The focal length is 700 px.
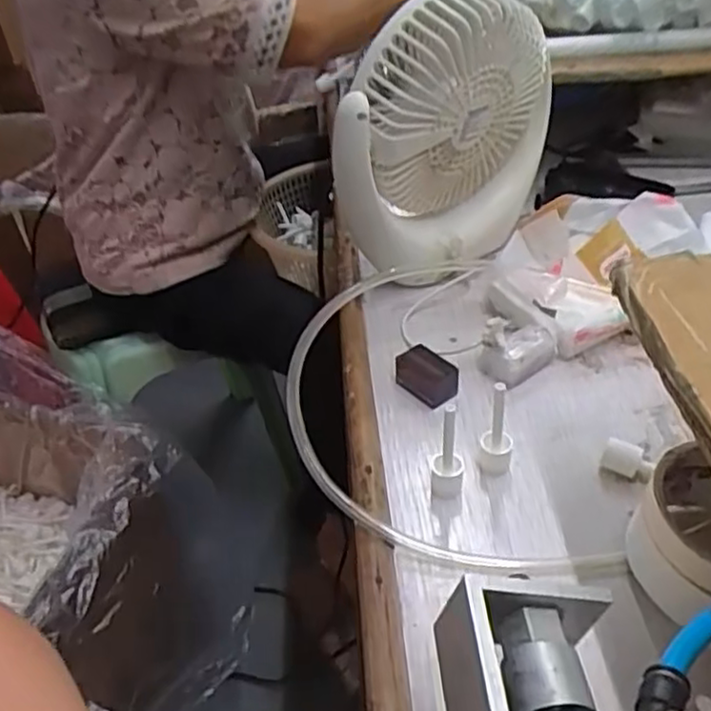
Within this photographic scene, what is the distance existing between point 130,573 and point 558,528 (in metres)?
0.473

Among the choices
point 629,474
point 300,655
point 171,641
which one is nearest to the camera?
point 629,474

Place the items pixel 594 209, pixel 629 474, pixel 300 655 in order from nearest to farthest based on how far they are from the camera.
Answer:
pixel 629 474 < pixel 594 209 < pixel 300 655

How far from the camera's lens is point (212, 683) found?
0.802 metres

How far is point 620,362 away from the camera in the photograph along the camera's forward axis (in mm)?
493

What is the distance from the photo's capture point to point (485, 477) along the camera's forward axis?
1.381 feet

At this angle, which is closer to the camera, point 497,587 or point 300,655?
point 497,587

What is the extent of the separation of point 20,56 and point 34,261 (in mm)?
1494

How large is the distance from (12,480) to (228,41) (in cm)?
73.5

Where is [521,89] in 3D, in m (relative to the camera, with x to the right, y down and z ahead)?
(0.126, -0.202, 0.529)

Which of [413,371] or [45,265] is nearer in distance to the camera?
[413,371]

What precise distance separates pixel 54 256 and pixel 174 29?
2.403 feet

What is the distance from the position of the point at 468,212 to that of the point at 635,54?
0.701 ft

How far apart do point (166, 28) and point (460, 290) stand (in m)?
0.417

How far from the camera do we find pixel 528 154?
59.7cm

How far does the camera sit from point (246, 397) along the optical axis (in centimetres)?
155.6

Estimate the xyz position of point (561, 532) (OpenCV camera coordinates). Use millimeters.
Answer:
(115, 98, 388)

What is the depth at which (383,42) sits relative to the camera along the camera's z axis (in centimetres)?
47.0

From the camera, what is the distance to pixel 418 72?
47.3cm

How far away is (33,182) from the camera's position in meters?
1.411

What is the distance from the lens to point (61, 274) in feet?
4.305

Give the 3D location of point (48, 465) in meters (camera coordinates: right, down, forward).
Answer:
(-0.402, 0.144, 0.913)

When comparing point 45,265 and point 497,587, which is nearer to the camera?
point 497,587
